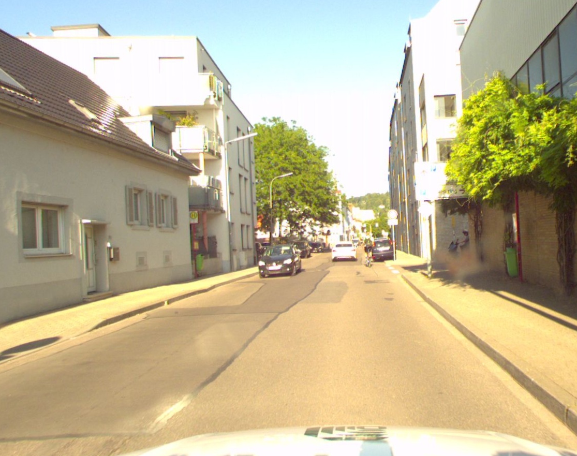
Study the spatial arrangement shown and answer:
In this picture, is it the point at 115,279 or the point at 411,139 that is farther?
the point at 411,139

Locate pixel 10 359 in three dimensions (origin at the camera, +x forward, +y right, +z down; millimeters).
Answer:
(8955, -4640, 2195)

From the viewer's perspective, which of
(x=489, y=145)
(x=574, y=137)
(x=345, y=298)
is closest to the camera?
(x=574, y=137)

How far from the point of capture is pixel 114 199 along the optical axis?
16.2m

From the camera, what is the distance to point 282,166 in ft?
185

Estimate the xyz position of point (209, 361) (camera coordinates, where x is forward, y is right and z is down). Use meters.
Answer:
(7.06, -1.06, 1.82)

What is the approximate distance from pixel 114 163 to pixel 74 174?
2178 mm

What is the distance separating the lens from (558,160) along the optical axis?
7655mm

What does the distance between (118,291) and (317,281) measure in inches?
271

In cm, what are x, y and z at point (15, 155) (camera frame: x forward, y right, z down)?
(1199, -607, -160)

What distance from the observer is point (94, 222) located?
15.0 metres

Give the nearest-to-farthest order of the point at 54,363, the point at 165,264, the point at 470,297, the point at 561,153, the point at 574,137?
the point at 574,137
the point at 561,153
the point at 54,363
the point at 470,297
the point at 165,264

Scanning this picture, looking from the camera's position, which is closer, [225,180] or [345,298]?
[345,298]

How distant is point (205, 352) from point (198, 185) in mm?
20893

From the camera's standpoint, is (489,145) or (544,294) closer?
(489,145)

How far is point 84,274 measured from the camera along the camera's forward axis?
14296 mm

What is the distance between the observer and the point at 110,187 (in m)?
16.0

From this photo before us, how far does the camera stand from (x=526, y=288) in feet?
37.3

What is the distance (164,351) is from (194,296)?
8.79 meters

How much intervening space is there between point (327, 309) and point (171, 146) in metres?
12.0

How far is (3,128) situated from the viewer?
11.6m

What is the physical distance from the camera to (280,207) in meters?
69.6

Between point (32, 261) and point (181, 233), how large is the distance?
9.08 meters
